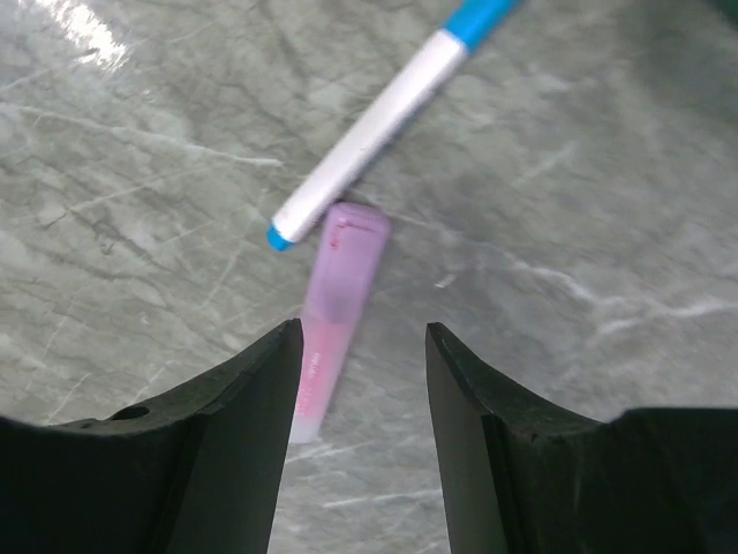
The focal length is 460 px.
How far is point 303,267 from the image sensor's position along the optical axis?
183 mm

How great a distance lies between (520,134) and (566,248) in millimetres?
56

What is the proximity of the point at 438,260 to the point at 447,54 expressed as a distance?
0.258 feet

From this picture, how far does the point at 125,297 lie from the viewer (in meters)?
0.18

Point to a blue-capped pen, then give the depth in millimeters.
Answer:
(386, 115), 151 millimeters

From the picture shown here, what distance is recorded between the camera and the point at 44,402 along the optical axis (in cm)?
20.0

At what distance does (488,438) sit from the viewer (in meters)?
0.06

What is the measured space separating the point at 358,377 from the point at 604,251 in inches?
4.91

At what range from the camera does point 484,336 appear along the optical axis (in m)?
0.21

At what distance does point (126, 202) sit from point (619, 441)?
0.562 feet

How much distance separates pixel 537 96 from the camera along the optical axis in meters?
0.16

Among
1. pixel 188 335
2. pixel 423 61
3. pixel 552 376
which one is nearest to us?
pixel 423 61

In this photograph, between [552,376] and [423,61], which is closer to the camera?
[423,61]

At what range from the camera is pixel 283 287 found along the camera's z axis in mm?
186

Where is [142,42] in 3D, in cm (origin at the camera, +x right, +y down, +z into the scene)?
(-7.3, -7.2, 13.8)

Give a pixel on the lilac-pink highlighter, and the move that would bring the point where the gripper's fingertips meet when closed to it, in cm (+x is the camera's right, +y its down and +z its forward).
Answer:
[336,302], offset (-1.1, -0.8, 2.6)

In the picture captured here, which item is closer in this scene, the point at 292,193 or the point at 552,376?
the point at 292,193

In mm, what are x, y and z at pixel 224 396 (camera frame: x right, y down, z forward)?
(-29, 23, 84)

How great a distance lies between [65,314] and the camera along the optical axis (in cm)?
18.0

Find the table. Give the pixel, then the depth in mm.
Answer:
(600, 231), 192 mm
